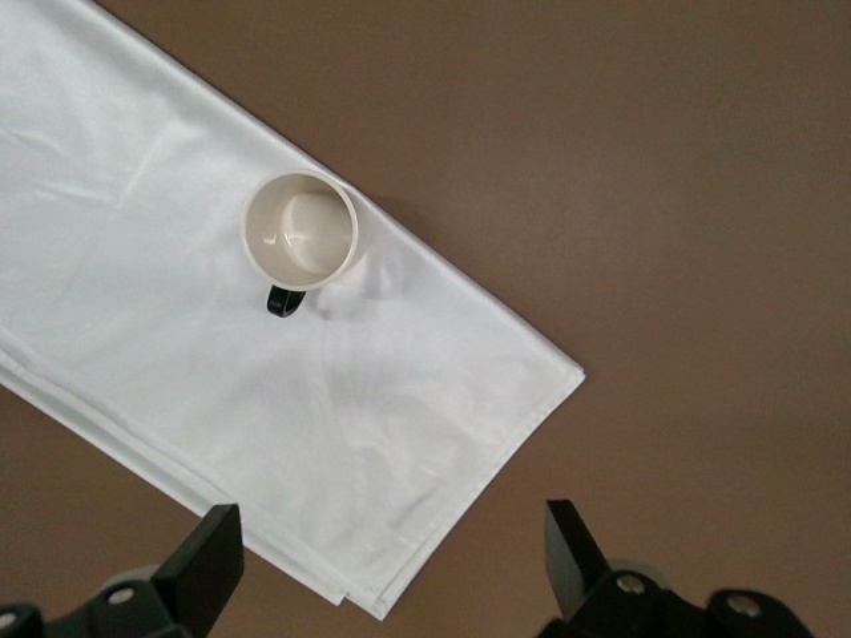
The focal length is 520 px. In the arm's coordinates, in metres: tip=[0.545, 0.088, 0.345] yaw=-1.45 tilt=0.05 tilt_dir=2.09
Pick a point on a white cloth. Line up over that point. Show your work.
White cloth: at (353, 419)
Where the gripper would land: (428, 337)
Gap right in the picture ~ -0.075 m
Gap up in the picture ~ -0.081 m
Picture right, in the arm's axes = (cos(yaw), sin(yaw)) = (cos(-1.45), sin(-1.45)) = (0.121, -0.993)
Picture up, in the arm's axes = (-sin(yaw), cos(yaw)) = (0.993, 0.121)
Move = gap right * picture right + gap up * picture up = -0.075 * (0.121, -0.993) + (-0.081) * (0.993, 0.121) = (-0.090, 0.065) m
New position = tip + move = (0.545, 0.088) + (-0.090, 0.065) = (0.455, 0.153) m
Length of the move = sqrt((-0.090)**2 + 0.065**2) = 0.111 m
Lined up already (within 0.02 m)? 0.111 >= 0.02, so no
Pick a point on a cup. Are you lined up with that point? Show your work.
Cup: at (299, 219)
Where the gripper would land: (428, 337)
Gap right in the picture ~ -0.118 m
Gap up in the picture ~ 0.112 m
Picture right, in the arm's axes = (cos(yaw), sin(yaw)) = (cos(-1.45), sin(-1.45)) = (0.121, -0.993)
Picture up, in the arm's axes = (-sin(yaw), cos(yaw)) = (0.993, 0.121)
Move = gap right * picture right + gap up * picture up = -0.118 * (0.121, -0.993) + 0.112 * (0.993, 0.121) = (0.097, 0.131) m
New position = tip + move = (0.545, 0.088) + (0.097, 0.131) = (0.642, 0.219) m
Length of the move = sqrt(0.097**2 + 0.131**2) = 0.163 m
Lined up (within 0.02 m)? 0.163 >= 0.02, so no
